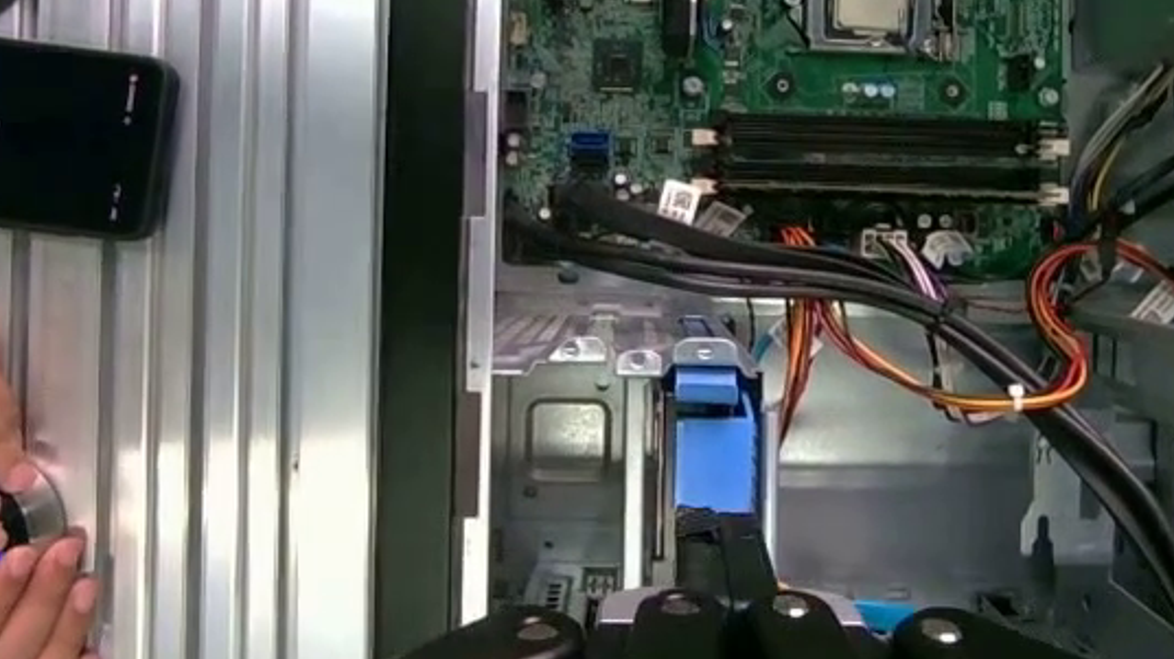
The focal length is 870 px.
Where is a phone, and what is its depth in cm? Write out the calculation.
Position in the image: (66, 121)
Endpoints: (53, 230), (74, 49)
Size in pixels = √((74 - 53)² + (230 - 49)²) = 182 px
Physical size ≈ 7.8 cm
Depth = focal length · physical size / size in pixels = 870 · 7.8 / 182 = 37.3 cm
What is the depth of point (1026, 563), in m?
0.391
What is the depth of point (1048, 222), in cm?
37.9
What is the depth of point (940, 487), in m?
0.391
